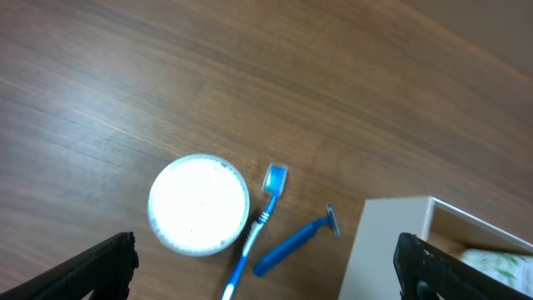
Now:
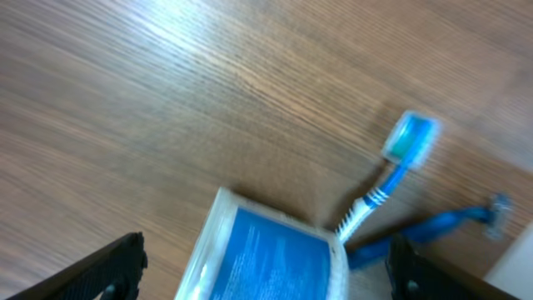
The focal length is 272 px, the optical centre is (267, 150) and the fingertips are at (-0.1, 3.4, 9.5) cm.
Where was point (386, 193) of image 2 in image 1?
[268, 214]
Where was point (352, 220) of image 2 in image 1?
[251, 237]
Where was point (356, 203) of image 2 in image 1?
[252, 225]
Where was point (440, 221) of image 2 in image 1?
[305, 230]
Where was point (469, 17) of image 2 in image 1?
[290, 116]
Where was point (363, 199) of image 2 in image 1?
[256, 221]
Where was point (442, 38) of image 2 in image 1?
[280, 126]
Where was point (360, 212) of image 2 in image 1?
[255, 230]
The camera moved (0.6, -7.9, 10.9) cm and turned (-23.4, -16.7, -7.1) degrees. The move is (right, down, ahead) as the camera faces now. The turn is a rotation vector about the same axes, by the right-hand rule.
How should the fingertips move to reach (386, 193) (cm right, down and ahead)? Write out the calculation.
Same point in image 1: (268, 214)
Lens distortion: small
With the camera's turn undone = (268, 214) rotated by (23.4, 16.7, 7.1) degrees = (349, 106)
Disparity in y = 106 − 193 = -87 px
Pixels from centre = 106 − 150 = -44 px
Depth = (focal length × move down − pixels from centre × move ahead) ÷ disparity = (272 × (-7.9) − (-44) × 10.9) ÷ (-87) = (-2148.8 − (-479.6)) ÷ (-87) = -1669.2 ÷ (-87) = 19.2 cm
Right of the camera = (x − centre x) × depth ÷ focal length = (386 − 267) × 19.2 ÷ 272 = 8.4 cm
Down from the camera = (y − centre y) × depth ÷ focal length = (193 − 150) × 19.2 ÷ 272 = 3.0 cm
From the fingertips = (right, down, depth) − fingertips = (8.4, 3.0, 19.2) − (-0.1, 3.4, 9.5) = (8.5, -0.4, 9.7) cm
Between the fingers? no
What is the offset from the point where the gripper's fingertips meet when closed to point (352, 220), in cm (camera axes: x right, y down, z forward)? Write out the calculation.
Same point in image 1: (251, 237)
Lens distortion: small
With the camera's turn undone = (251, 237) rotated by (23.4, 16.7, 7.1) degrees = (328, 126)
Disparity in y = 126 − 220 = -94 px
Pixels from centre = 126 − 150 = -24 px
Depth = (focal length × move down − pixels from centre × move ahead) ÷ disparity = (272 × (-7.9) − (-24) × 10.9) ÷ (-94) = (-2148.8 − (-261.6)) ÷ (-94) = -1887.2 ÷ (-94) = 20.1 cm
Right of the camera = (x − centre x) × depth ÷ focal length = (352 − 267) × 20.1 ÷ 272 = 6.3 cm
Down from the camera = (y − centre y) × depth ÷ focal length = (220 − 150) × 20.1 ÷ 272 = 5.2 cm
From the fingertips = (right, down, depth) − fingertips = (6.3, 5.2, 20.1) − (-0.1, 3.4, 9.5) = (6.4, 1.8, 10.6) cm
Between the fingers? no
